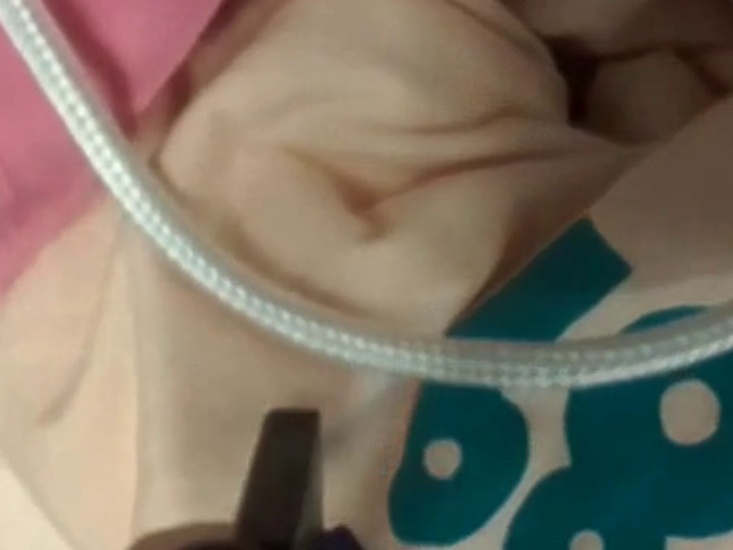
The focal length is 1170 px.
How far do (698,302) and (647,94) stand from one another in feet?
0.142

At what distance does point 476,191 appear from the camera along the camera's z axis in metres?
0.176

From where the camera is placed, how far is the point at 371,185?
7.04 inches

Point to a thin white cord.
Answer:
(508, 364)

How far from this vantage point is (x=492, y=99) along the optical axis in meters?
0.181

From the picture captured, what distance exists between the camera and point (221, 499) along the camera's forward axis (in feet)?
0.573

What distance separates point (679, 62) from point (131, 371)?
0.102m

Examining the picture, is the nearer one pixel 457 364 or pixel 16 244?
pixel 457 364

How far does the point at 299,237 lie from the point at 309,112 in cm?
1.9

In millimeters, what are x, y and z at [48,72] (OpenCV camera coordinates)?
(-45, -29, 170)

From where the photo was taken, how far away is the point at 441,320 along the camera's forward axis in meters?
0.174

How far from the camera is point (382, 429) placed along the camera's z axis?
0.569ft

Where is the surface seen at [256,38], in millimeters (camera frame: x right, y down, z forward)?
(-16, -36, 178)

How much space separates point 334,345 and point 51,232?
0.181 feet

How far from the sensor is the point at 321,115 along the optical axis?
0.177 m

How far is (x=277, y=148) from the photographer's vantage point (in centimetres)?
17.8
